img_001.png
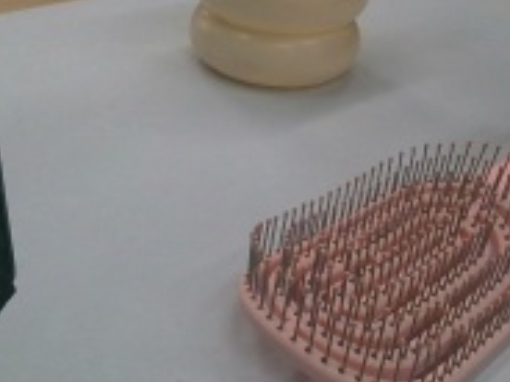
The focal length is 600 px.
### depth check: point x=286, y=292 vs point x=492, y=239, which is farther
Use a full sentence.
Between point x=492, y=239 and point x=286, y=292, the one that lies farther from the camera is point x=492, y=239.

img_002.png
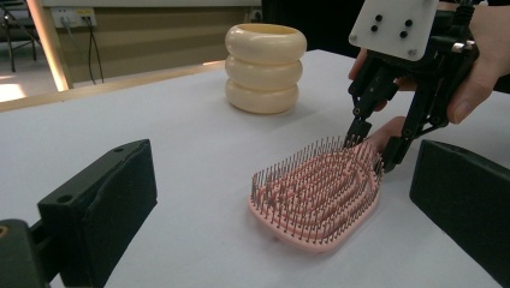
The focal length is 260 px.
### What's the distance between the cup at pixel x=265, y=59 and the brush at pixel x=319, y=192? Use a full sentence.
The real-world distance between the cup at pixel x=265, y=59 and the brush at pixel x=319, y=192 is approximately 17.2 centimeters.

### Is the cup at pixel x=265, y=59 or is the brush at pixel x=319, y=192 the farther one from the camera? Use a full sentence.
Of the pair the cup at pixel x=265, y=59 and the brush at pixel x=319, y=192, the one farther out is the cup.

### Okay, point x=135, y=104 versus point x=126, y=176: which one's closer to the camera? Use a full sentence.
In the comparison between point x=135, y=104 and point x=126, y=176, the closer to the camera is point x=126, y=176.

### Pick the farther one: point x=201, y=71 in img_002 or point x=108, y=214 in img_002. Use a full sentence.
As for point x=201, y=71 in img_002 and point x=108, y=214 in img_002, the farther away is point x=201, y=71 in img_002.

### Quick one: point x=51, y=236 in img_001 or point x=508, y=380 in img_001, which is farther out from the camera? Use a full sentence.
Seen from the camera, of point x=508, y=380 in img_001 and point x=51, y=236 in img_001 the further one is point x=51, y=236 in img_001.

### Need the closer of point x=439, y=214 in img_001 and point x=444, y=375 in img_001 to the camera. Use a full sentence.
Checking point x=439, y=214 in img_001 against point x=444, y=375 in img_001, the one with less depth is point x=444, y=375 in img_001.

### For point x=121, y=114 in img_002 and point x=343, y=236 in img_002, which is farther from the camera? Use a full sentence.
Of point x=121, y=114 in img_002 and point x=343, y=236 in img_002, the more remote from the camera is point x=121, y=114 in img_002.

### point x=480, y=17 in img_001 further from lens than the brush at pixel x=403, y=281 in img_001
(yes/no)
Yes

